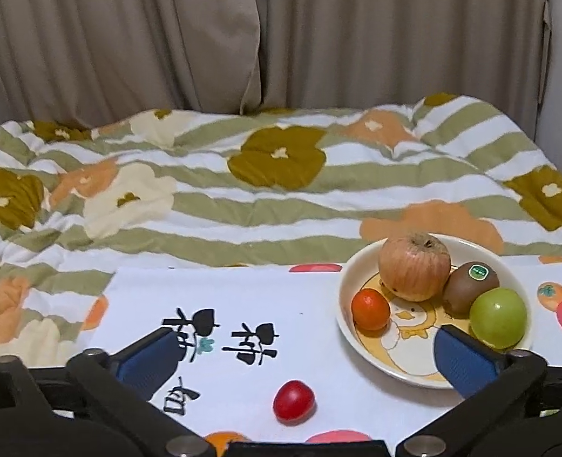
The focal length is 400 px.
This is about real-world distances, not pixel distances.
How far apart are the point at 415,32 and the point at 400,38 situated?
5.9 cm

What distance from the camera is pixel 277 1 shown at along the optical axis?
43.91 inches

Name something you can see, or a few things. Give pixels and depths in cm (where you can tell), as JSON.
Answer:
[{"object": "cream plate", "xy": [417, 371]}, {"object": "red apple", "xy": [414, 267], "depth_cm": 35.1}, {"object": "red cherry tomato", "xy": [294, 401], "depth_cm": 29.6}, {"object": "white printed cloth", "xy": [231, 296], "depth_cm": 42.9}, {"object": "green apple", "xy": [497, 316], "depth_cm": 30.9}, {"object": "kiwi", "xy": [469, 288], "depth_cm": 35.0}]

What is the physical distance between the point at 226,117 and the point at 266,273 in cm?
84.8

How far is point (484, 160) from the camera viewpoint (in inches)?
38.66

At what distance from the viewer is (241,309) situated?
0.411m

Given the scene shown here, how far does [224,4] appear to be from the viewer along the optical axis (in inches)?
41.12

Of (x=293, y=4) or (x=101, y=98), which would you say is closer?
(x=293, y=4)

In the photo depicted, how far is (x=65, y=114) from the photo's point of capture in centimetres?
141.1

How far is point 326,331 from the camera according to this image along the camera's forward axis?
14.87 inches

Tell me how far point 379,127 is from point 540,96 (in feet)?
2.245

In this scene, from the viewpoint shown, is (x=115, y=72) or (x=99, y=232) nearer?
(x=99, y=232)

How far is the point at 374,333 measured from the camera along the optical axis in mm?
361

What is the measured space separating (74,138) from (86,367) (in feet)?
4.937

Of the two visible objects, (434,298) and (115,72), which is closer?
(434,298)

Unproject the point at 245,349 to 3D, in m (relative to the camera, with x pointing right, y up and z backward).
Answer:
(-0.034, -0.114, -0.367)

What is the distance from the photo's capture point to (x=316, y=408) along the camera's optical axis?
0.310 metres

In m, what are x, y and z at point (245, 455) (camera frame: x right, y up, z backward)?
(-0.006, -0.038, -0.060)
